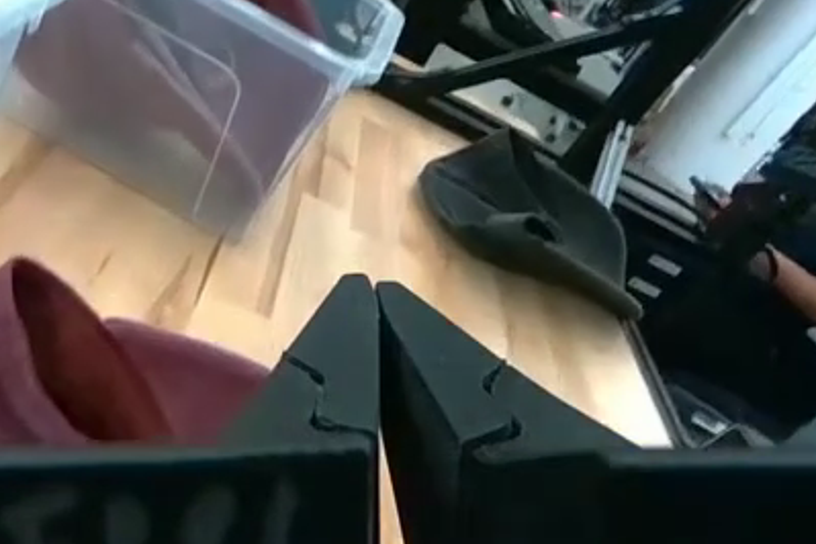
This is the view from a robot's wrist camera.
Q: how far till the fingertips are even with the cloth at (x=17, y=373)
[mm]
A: 129 mm.
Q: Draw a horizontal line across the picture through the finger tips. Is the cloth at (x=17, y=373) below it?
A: Yes.
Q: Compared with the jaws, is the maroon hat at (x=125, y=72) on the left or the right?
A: Left.
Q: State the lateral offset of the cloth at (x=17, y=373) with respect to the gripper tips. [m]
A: Left 0.134 m.
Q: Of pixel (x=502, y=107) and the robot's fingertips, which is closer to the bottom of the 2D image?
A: The robot's fingertips.
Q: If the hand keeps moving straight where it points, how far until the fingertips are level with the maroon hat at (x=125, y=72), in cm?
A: 30.7 cm.
